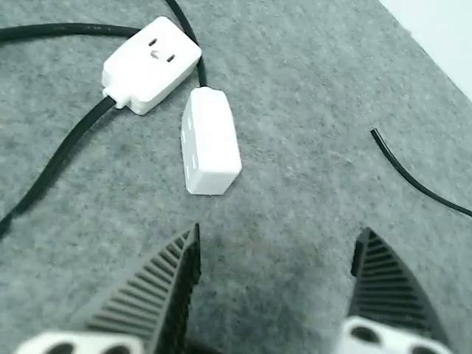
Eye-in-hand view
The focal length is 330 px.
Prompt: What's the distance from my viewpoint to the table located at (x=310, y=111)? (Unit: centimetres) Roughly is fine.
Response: 24

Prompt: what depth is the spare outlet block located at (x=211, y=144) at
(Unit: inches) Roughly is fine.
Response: 6

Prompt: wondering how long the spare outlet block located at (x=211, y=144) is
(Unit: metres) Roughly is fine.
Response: 0.06

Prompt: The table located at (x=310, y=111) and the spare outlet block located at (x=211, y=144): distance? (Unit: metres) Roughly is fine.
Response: 0.12

